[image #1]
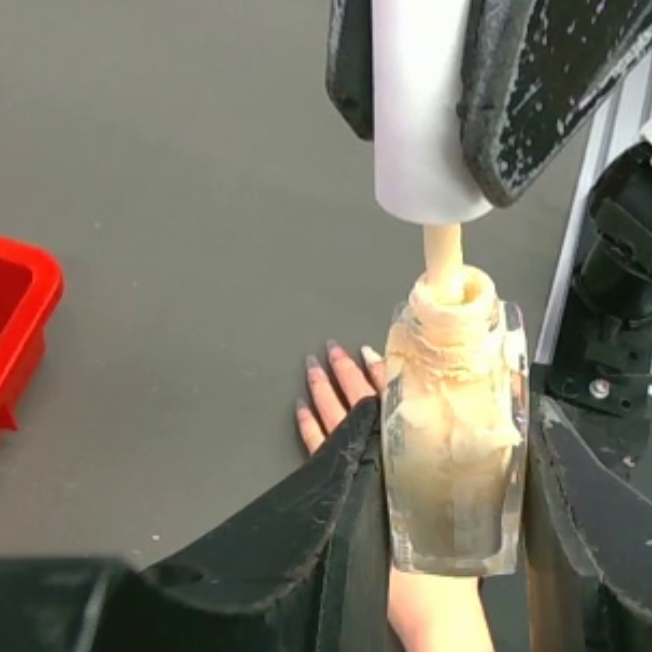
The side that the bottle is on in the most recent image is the right.
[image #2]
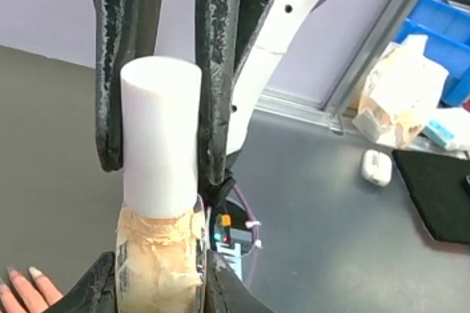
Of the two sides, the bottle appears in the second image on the left.
